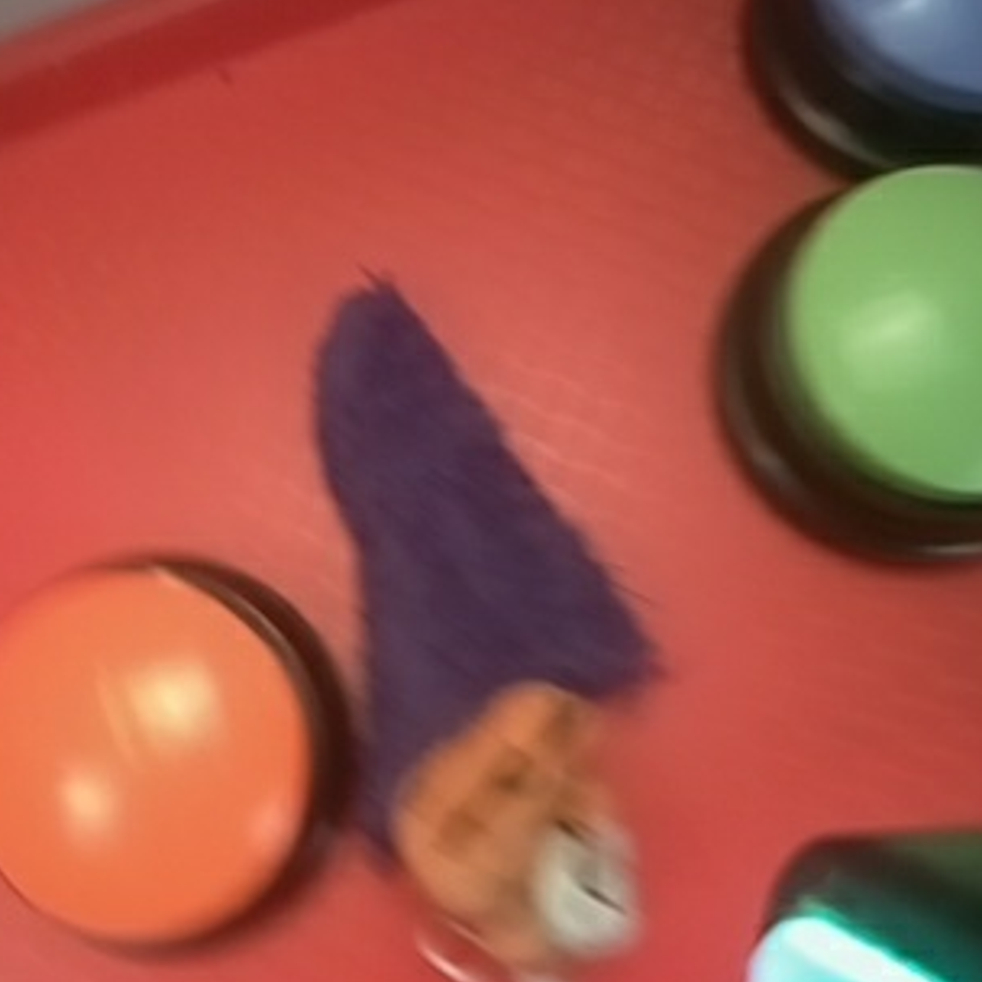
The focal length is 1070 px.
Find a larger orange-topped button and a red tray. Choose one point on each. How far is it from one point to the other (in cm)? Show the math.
Larger orange-topped button: pixel (140, 718), depth ≈ 21.5 cm
Red tray: pixel (470, 88), depth ≈ 26.8 cm
Offset in the image plane ≈ 17.2 cm
Depth offset = 26.8 - 21.5 = 5.3 cm
Distance = sqrt(offset in the image plane^2 + depth offset^2) = sqrt(17.2^2 + 5.3^2) = 18.0 cm
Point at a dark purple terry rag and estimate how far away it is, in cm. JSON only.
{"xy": [486, 595], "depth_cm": 23.2}
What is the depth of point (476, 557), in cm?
23.3
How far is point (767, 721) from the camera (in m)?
0.24
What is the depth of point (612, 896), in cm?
20.4
